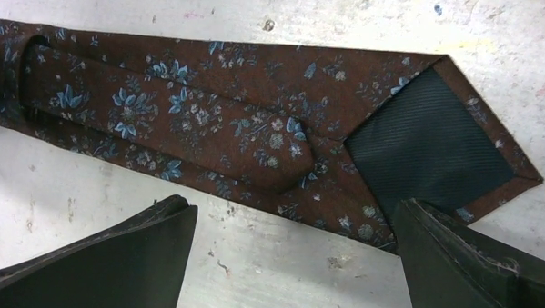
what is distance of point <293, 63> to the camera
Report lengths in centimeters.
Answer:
17.0 centimeters
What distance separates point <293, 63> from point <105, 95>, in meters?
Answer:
0.099 meters
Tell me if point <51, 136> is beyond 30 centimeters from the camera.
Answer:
no
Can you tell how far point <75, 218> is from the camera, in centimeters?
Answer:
23.6 centimeters
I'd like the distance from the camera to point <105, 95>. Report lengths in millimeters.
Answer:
204 millimeters
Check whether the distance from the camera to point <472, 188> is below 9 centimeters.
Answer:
no
